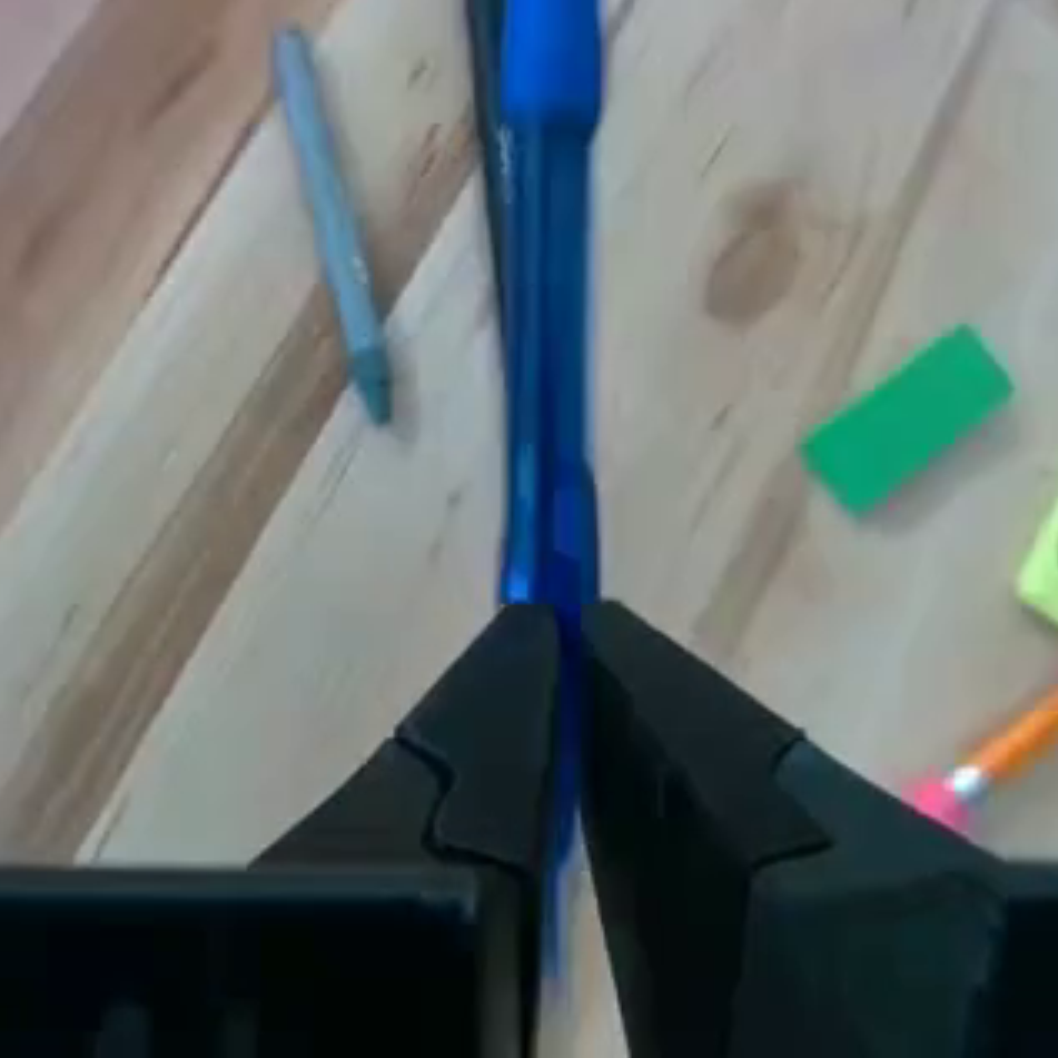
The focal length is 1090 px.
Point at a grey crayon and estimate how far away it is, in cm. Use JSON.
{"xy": [335, 225], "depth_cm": 22.8}
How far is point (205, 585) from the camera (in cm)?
21.5
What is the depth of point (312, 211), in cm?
23.0
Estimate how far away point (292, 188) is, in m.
0.232
